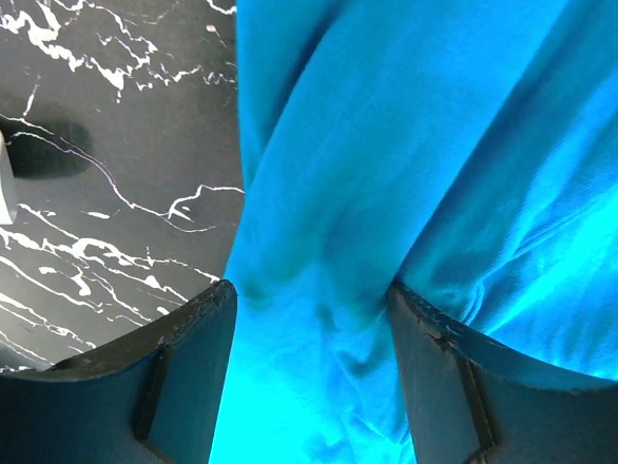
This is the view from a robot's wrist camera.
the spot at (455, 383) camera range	8.2cm.
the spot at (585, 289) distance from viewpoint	12.6cm.
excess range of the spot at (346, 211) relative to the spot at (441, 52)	3.1cm.
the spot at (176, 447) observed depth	8.7cm.
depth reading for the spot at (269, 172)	12.2cm.
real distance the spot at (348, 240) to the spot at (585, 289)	7.6cm.
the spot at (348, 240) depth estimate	13.2cm.
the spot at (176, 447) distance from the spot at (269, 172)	7.5cm.
